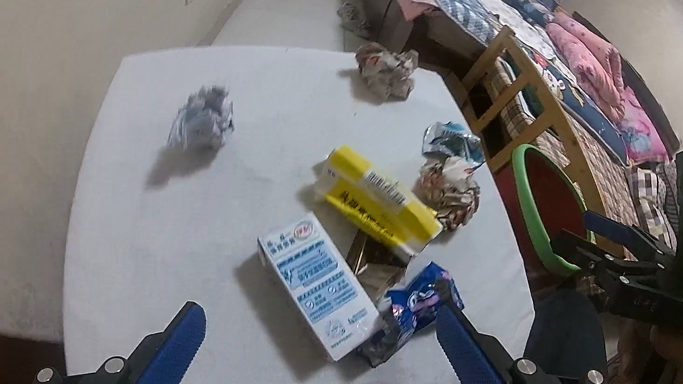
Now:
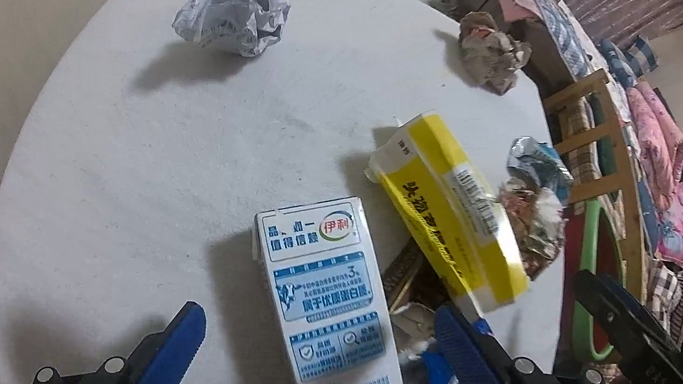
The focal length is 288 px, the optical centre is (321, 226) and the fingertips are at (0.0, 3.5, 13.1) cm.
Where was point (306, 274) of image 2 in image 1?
[295, 261]
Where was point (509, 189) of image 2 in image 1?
[426, 169]
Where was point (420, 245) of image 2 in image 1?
[361, 227]
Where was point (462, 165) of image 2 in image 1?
[368, 170]
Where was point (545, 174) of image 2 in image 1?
[457, 145]
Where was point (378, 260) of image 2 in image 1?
[336, 242]
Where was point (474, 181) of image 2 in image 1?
[379, 177]
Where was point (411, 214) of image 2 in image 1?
[348, 211]
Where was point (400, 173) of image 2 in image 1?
[334, 189]
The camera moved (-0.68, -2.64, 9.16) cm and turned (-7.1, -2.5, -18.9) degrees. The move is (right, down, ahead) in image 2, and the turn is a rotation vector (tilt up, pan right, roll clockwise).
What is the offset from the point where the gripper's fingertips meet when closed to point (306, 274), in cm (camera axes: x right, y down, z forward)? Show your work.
Match in image 1: (295, 261)
Lens distortion: small
Corrected for the turn = (295, 261) rotated by (7.1, 2.5, 18.9) degrees = (304, 218)
Disparity in y = 218 - 274 = -56 px
Pixels from centre = 218 - 226 = -8 px
Depth = (focal length * move down - pixels from centre * move ahead) / disparity = (288 * (-2.64) - (-8) * 9.16) / (-56) = (-760.32 - (-73.28)) / (-56) = -687.04 / (-56) = 12.3 cm
Right of the camera = (x - centre x) * depth / focal length = (306 - 321) * 12.3 / 288 = -0.6 cm
Down from the camera = (y - centre y) * depth / focal length = (274 - 226) * 12.3 / 288 = 2.1 cm
Offset = (right, down, depth) - fingertips = (-0.6, 2.1, 12.3) - (0.0, 3.5, 13.1) = (-0.6, -1.4, -0.8) cm
Between the fingers? maybe
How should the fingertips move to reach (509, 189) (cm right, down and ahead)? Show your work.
Match in image 1: (426, 169)
Lens distortion: too large to triangulate
Depth by eye: about 21.4 cm
Right of the camera: about 16.7 cm
Down from the camera: about -3.3 cm
Offset = (right, down, depth) - fingertips = (16.7, -3.3, 21.4) - (0.0, 3.5, 13.1) = (16.7, -6.8, 8.3) cm
Between the fingers? no
